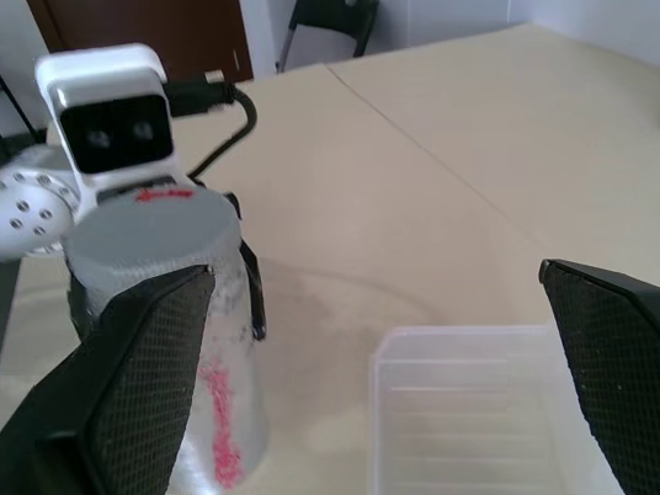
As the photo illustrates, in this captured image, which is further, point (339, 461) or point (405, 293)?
point (405, 293)

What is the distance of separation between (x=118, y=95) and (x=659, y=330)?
0.196 meters

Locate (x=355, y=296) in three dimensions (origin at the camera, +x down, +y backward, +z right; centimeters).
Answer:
(3.8, -37.8, 1.9)

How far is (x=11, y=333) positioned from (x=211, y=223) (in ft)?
1.003

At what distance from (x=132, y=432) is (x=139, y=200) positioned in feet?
0.388

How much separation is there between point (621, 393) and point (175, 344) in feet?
0.238

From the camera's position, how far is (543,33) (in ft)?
2.740

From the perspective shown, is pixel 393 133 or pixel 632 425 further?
pixel 393 133

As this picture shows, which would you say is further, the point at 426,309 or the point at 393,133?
the point at 393,133

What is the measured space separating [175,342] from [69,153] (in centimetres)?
16.0

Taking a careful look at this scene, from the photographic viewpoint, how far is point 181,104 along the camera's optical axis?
228 mm

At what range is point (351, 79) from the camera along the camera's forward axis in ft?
2.418

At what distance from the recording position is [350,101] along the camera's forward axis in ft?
2.207

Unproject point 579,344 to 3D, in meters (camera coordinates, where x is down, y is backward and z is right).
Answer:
(0.018, -0.088, 0.046)

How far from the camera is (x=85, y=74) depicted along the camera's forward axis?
0.187 metres

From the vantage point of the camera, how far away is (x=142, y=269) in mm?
139

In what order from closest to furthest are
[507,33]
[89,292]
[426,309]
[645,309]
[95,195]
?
[645,309] → [89,292] → [95,195] → [426,309] → [507,33]

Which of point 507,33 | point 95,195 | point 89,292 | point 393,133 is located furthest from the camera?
point 507,33

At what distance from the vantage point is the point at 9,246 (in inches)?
11.36

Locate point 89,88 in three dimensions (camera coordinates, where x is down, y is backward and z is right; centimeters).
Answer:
(-6.2, -18.7, -9.4)

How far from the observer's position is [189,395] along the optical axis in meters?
0.090

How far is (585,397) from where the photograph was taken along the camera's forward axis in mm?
86

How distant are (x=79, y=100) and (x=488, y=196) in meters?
0.378
